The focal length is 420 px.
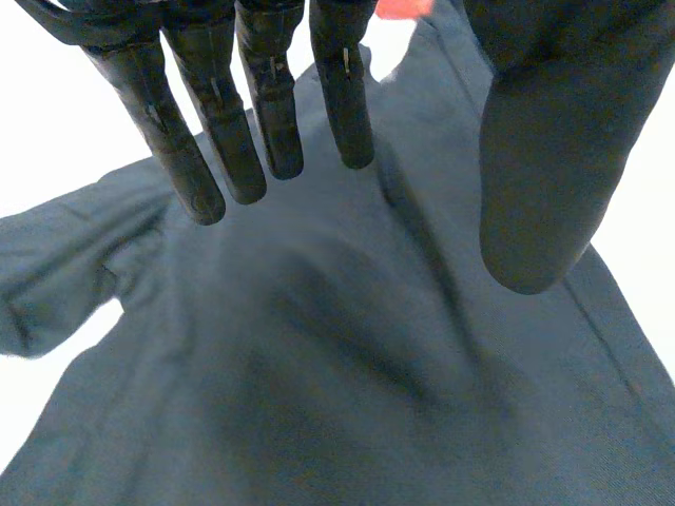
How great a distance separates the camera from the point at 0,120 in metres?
0.53

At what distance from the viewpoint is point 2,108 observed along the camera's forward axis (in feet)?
1.78
